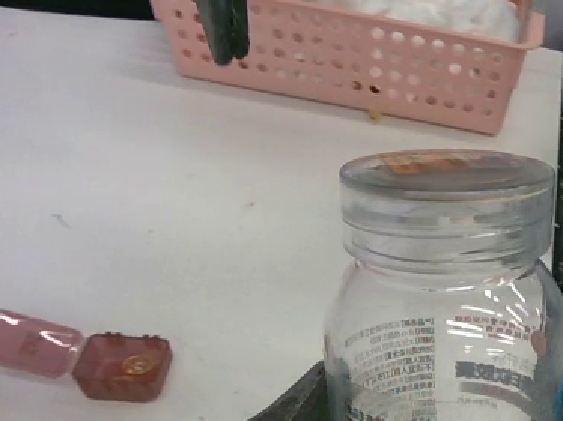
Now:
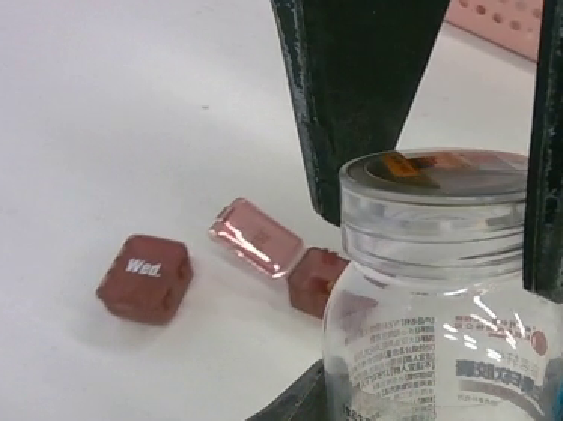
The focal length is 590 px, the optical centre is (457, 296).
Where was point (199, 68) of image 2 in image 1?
out of view
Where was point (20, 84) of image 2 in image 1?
out of view
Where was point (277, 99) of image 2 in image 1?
[28, 199]
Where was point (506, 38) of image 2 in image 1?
[258, 81]
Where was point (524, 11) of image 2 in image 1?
[265, 53]
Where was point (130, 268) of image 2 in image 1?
out of view
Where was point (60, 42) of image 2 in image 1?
out of view
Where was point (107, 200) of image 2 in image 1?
out of view
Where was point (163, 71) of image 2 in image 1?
out of view
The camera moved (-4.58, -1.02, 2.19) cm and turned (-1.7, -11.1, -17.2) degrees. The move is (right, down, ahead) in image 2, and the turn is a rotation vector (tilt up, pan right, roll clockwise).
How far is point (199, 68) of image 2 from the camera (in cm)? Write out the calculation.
Match in image 1: out of view, so can't triangulate
Depth by eye: about 38.3 cm
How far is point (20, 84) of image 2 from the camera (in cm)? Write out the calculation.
Match in image 1: out of view, so can't triangulate
Depth by eye: about 34.6 cm
